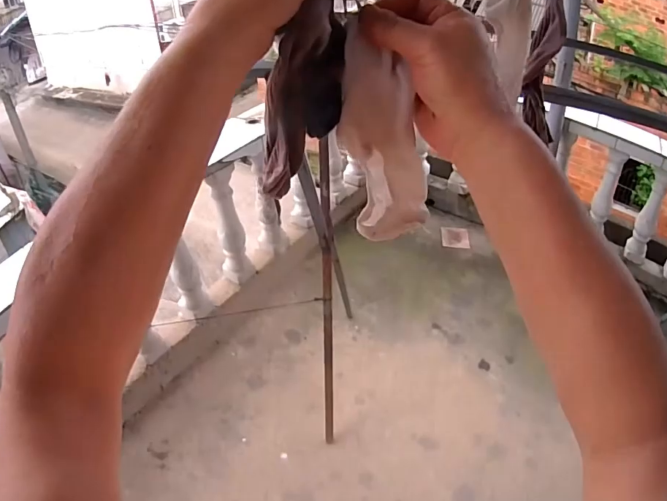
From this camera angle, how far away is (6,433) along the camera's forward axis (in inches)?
6.47

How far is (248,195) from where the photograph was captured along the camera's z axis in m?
1.80

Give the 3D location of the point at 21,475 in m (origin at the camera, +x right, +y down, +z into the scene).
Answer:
(-0.145, 0.103, 0.152)

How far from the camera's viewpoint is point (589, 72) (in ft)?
16.92

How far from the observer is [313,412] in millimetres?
1560

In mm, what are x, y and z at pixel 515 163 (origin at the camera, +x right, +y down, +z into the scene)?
(103, -50, 236)

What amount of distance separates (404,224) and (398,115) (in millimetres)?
93

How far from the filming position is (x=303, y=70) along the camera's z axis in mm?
260

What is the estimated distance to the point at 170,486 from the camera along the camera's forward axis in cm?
134.1

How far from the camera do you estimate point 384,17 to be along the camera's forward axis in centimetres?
24.4

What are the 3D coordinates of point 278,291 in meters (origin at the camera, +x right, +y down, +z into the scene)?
(-0.242, 0.179, 1.949)

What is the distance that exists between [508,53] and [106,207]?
1.032ft

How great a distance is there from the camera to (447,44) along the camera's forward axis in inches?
9.03

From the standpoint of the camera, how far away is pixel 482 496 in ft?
4.33
